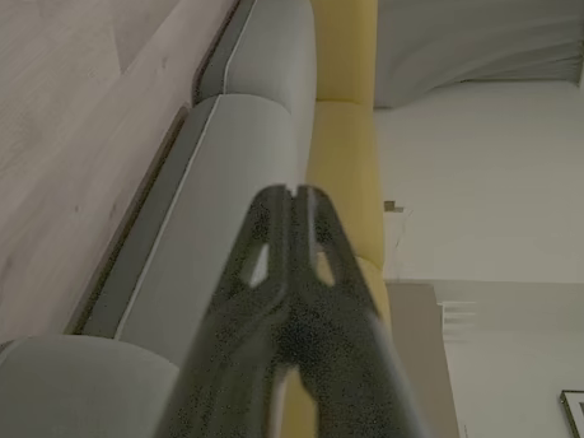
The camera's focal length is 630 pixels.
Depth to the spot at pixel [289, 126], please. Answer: ~1.905 metres
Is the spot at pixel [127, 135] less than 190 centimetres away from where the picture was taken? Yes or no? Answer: Yes
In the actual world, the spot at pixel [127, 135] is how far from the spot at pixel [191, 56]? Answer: ~0.678 metres
